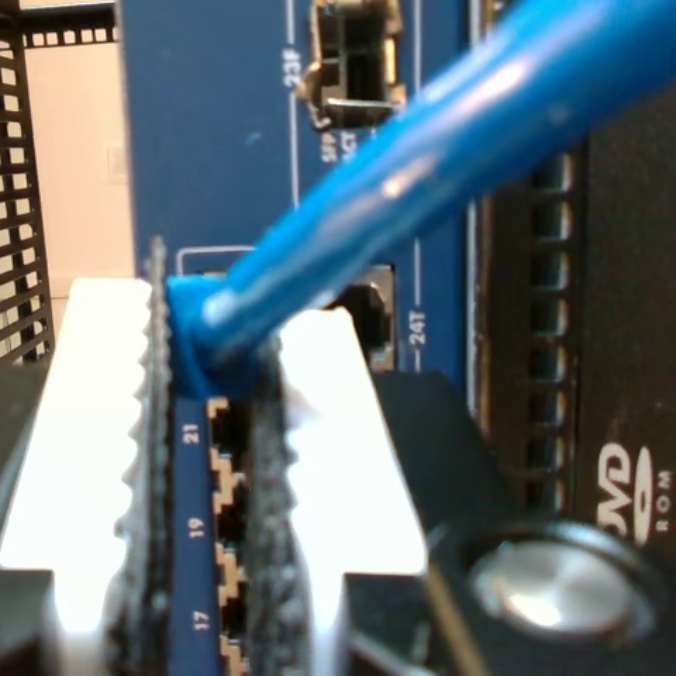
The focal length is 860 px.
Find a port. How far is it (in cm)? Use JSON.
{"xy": [354, 90], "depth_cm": 10.7}
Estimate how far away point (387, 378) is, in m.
0.092
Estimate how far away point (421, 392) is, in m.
0.091
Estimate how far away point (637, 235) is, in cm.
10.2
